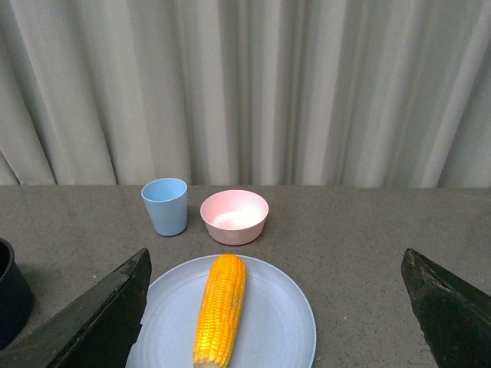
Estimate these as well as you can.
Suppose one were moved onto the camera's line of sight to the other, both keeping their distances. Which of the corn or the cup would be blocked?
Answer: the cup
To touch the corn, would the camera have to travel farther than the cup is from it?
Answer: no
